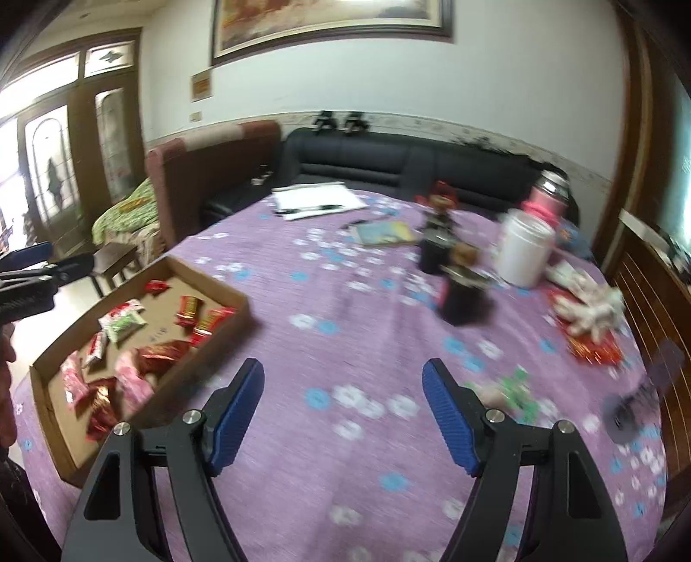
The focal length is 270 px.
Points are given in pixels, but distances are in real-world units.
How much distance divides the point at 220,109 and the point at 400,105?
60.10 inches

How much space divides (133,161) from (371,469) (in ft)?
11.74

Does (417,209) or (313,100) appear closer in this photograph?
(417,209)

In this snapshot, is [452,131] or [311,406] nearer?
[311,406]

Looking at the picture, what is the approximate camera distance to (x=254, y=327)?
29.6 centimetres

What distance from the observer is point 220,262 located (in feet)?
1.30

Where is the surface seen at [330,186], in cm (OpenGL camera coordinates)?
(-3.5, 27.5, -66.9)

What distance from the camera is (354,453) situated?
0.622 ft

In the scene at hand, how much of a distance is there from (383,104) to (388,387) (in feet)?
5.43

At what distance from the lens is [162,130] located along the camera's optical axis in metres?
2.04

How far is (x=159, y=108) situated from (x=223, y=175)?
6.543 ft

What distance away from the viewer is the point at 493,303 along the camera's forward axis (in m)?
0.32

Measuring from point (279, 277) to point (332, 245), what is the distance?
0.401ft

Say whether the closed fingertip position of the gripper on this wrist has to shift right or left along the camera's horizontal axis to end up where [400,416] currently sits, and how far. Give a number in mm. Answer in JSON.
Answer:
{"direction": "right", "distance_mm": 50}

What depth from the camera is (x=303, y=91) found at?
1433 mm

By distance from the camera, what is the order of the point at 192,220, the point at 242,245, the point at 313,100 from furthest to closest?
the point at 313,100 → the point at 192,220 → the point at 242,245

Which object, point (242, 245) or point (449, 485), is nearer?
point (449, 485)

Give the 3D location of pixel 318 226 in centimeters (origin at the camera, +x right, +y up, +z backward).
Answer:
(-4.9, 12.7, -51.3)

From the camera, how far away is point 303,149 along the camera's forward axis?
1433mm

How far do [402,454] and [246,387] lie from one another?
16.5cm

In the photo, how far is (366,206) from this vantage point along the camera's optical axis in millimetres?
589

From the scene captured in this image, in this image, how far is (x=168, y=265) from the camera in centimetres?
35.6

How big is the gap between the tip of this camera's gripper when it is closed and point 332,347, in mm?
152

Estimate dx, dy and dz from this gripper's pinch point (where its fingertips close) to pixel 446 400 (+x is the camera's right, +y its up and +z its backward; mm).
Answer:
(35, -3, 45)

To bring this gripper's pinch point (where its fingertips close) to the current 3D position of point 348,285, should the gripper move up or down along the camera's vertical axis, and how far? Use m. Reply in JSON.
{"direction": "up", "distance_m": 0.043}

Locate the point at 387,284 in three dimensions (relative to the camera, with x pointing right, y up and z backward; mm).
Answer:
(61, 9, -367)

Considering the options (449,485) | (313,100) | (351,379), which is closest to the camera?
(449,485)
